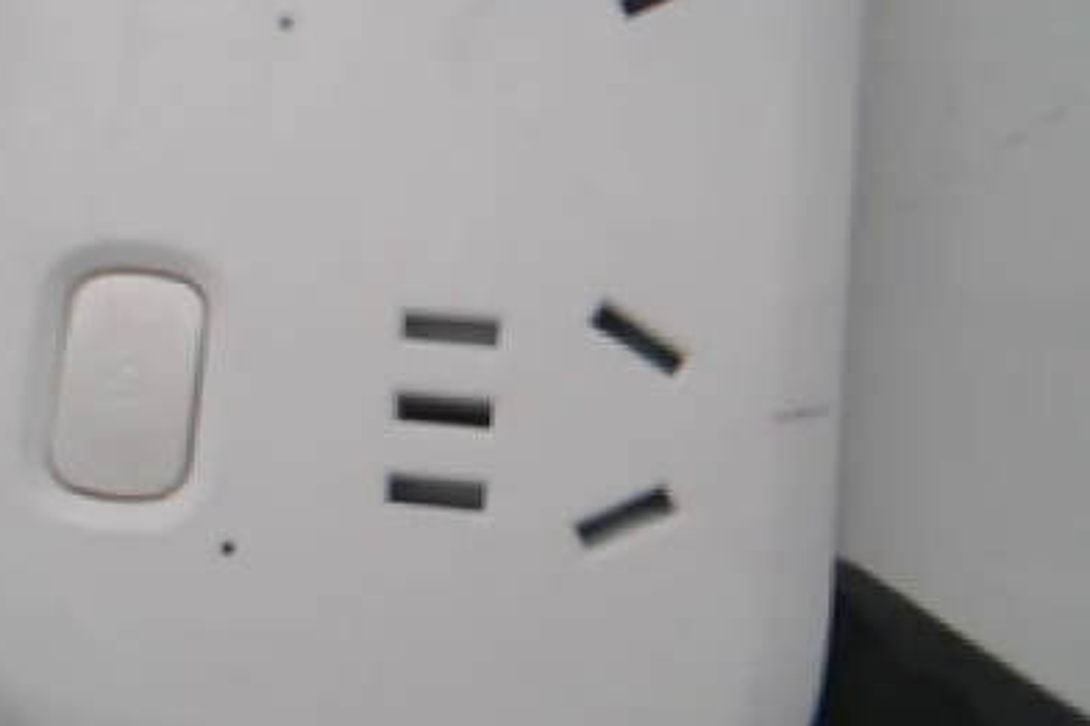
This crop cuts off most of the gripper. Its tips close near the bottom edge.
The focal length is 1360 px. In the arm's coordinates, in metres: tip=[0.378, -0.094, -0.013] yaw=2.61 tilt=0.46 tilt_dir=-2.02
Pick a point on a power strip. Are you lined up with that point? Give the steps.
Power strip: pixel (390, 668)
Going straight down, the gripper lands at: (375, 720)
Error right in the picture ≈ 0.002 m
Error up in the picture ≈ 0.007 m
Picture right, in the arm's axes = (cos(yaw), sin(yaw)) = (cos(2.61), sin(2.61)) = (-0.862, 0.507)
Picture up, in the arm's axes = (-sin(yaw), cos(yaw)) = (-0.507, -0.862)
Move = error right × picture right + error up × picture up = 0.002 × (-0.862, 0.507) + 0.007 × (-0.507, -0.862) = (-0.005, -0.005) m
Goal = tip + move = (0.378, -0.094) + (-0.005, -0.005) = (0.373, -0.099) m
Length of the move = √((-0.005)² + (-0.005)²) = 0.007 m
Lined up (within 0.02 m)? 0.007 < 0.02, so yes
